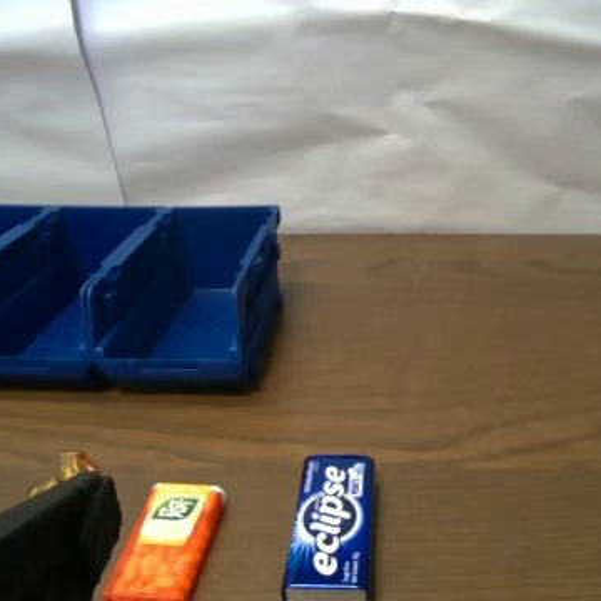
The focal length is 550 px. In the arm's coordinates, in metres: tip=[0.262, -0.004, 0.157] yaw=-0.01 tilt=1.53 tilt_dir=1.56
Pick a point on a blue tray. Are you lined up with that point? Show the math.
Blue tray: pixel (22, 292)
Where the gripper would land if lowered straight down: below the image
Gap right in the image ≈ -0.284 m
Gap up in the image ≈ 0.291 m
Image right, in the arm's axes = (cos(yaw), sin(yaw)) = (cos(-0.01), sin(-0.01)) = (1.000, -0.010)
Image up, in the arm's axes = (-sin(yaw), cos(yaw)) = (0.010, 1.000)
Move = gap right × image right + gap up × image up = -0.284 × (1.000, -0.010) + 0.291 × (0.010, 1.000) = (-0.281, 0.294) m
Goal = tip + move = (0.262, -0.004) + (-0.281, 0.294) = (-0.019, 0.290) m
Length of the move = √((-0.281)² + 0.294²) = 0.407 m
Lined up (within 0.02 m)? 0.407 ≥ 0.02, so no
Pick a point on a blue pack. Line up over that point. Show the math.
Blue pack: pixel (329, 553)
Where the gripper would land if lowered straight down: below the image
Gap right in the image ≈ -0.026 m
Gap up in the image ≈ 0.085 m
Image right, in the arm's axes = (cos(yaw), sin(yaw)) = (cos(-0.01), sin(-0.01)) = (1.000, -0.010)
Image up, in the arm's axes = (-sin(yaw), cos(yaw)) = (0.010, 1.000)
Move = gap right × image right + gap up × image up = -0.026 × (1.000, -0.010) + 0.085 × (0.010, 1.000) = (-0.025, 0.085) m
Goal = tip + move = (0.262, -0.004) + (-0.025, 0.085) = (0.237, 0.081) m
Length of the move = √((-0.025)² + 0.085²) = 0.089 m
Lined up to begin with (within 0.02 m)? 0.089 ≥ 0.02, so no
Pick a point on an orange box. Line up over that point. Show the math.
Orange box: pixel (162, 556)
Where the gripper would land if lowered straight down: below the image
Gap right in the image ≈ -0.105 m
Gap up in the image ≈ 0.087 m
Image right, in the arm's axes = (cos(yaw), sin(yaw)) = (cos(-0.01), sin(-0.01)) = (1.000, -0.010)
Image up, in the arm's axes = (-sin(yaw), cos(yaw)) = (0.010, 1.000)
Move = gap right × image right + gap up × image up = -0.105 × (1.000, -0.010) + 0.087 × (0.010, 1.000) = (-0.104, 0.088) m
Goal = tip + move = (0.262, -0.004) + (-0.104, 0.088) = (0.158, 0.084) m
Length of the move = √((-0.104)² + 0.088²) = 0.136 m
Lined up to begin with (within 0.02 m)? 0.136 ≥ 0.02, so no
